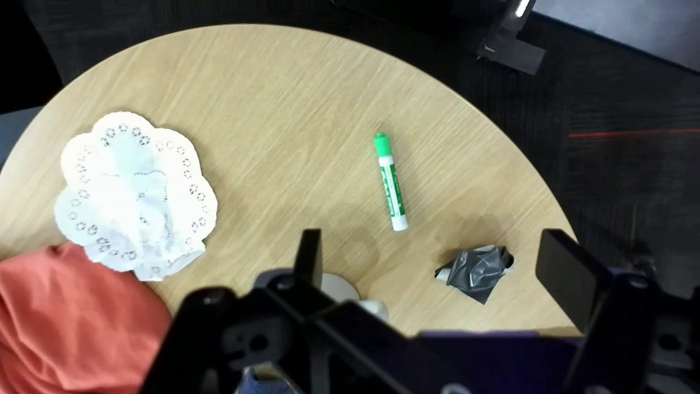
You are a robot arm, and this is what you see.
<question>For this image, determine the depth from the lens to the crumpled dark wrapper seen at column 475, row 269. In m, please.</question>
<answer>approximately 0.486m</answer>
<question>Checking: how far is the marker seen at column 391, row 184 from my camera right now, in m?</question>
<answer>approximately 0.471m</answer>
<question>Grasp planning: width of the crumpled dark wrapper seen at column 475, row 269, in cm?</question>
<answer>approximately 6.1cm</answer>
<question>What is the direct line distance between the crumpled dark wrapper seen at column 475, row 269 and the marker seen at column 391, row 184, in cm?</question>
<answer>approximately 14.7cm</answer>
